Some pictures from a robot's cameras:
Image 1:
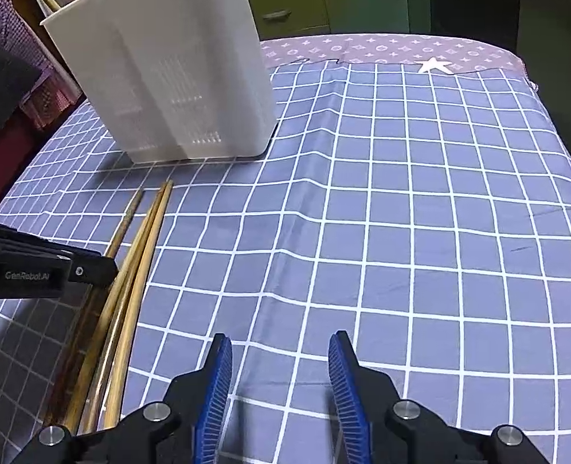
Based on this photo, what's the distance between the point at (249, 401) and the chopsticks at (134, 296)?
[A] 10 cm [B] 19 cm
[A]
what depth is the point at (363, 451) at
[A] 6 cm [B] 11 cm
[A]
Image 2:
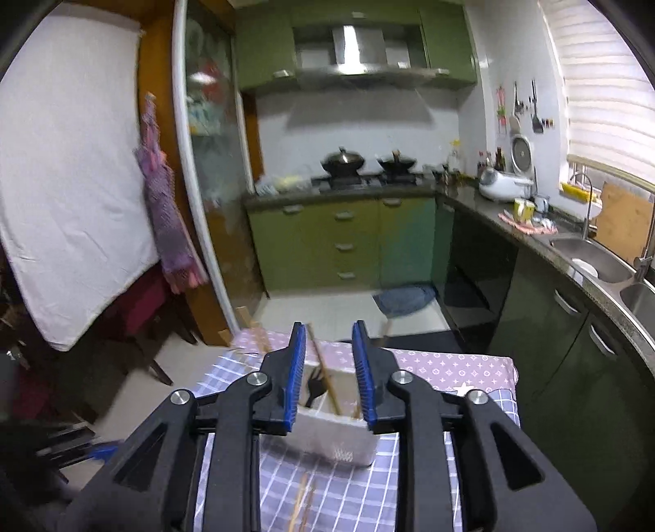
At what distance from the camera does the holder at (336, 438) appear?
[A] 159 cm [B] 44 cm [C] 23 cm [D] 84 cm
[C]
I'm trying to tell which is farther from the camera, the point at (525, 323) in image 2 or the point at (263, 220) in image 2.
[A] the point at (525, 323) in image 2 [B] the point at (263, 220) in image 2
[B]
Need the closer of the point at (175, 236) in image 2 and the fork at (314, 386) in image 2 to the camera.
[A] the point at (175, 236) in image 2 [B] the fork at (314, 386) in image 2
[B]
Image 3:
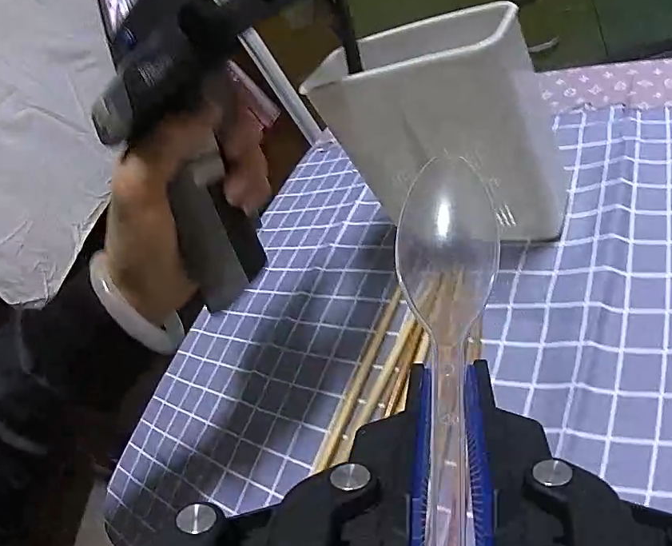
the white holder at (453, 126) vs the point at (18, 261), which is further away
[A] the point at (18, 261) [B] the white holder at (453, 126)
[A]
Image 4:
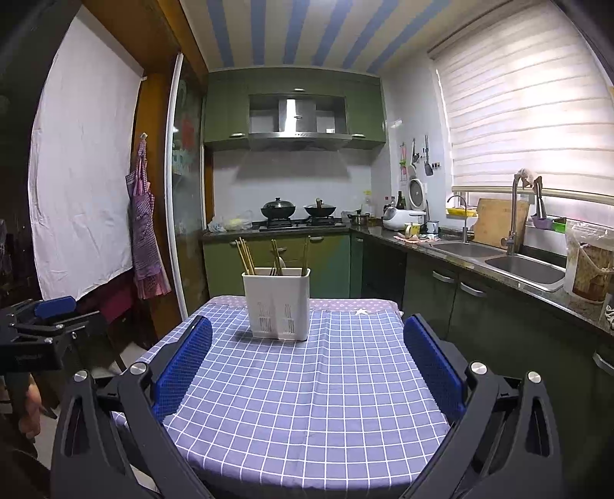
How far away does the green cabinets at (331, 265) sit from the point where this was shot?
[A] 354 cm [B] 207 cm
[B]
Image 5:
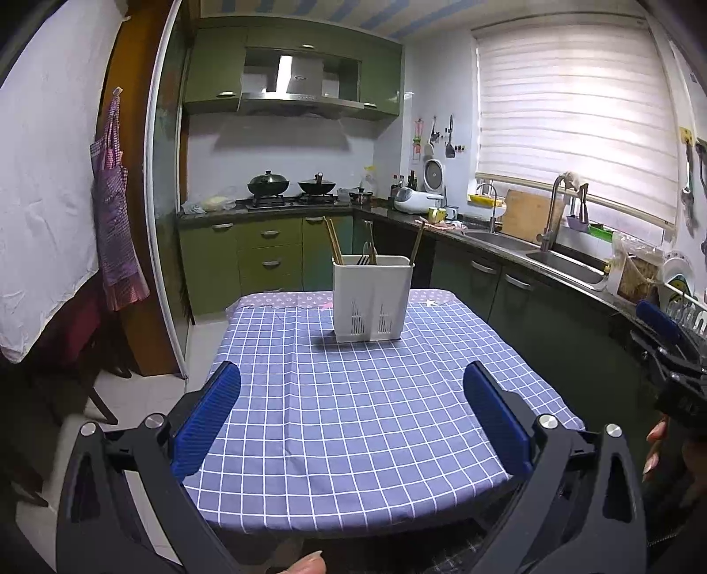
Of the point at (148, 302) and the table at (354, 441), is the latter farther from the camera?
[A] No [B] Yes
[A]
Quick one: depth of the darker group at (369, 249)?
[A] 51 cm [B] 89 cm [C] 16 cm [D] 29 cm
[A]
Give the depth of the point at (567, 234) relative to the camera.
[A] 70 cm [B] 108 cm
[B]
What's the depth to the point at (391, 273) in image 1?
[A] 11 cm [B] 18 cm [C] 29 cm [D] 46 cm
[B]
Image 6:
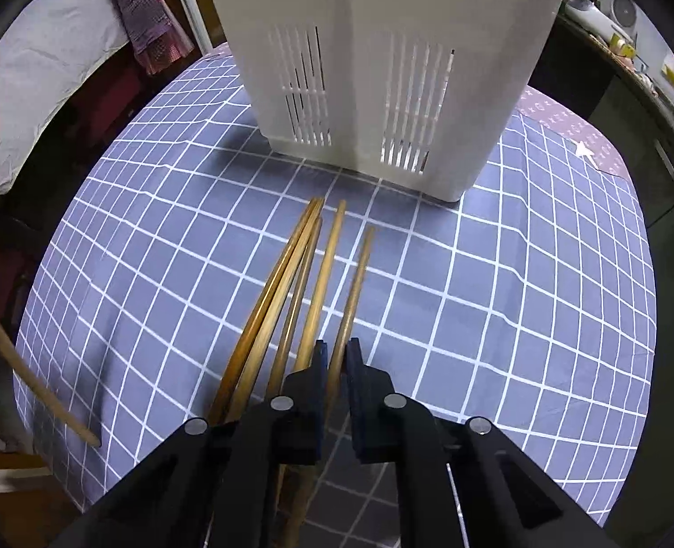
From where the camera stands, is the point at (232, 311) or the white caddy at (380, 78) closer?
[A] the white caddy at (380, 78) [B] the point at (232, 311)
[A]
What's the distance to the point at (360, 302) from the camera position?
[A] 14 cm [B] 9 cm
[A]
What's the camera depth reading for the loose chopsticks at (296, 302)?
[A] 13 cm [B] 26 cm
[A]
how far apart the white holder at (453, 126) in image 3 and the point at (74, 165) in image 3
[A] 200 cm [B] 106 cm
[B]
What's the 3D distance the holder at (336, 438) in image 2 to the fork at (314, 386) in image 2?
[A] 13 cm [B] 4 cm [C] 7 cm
[C]
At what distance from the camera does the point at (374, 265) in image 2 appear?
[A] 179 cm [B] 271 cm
[A]
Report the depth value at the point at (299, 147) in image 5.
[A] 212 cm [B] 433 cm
[A]
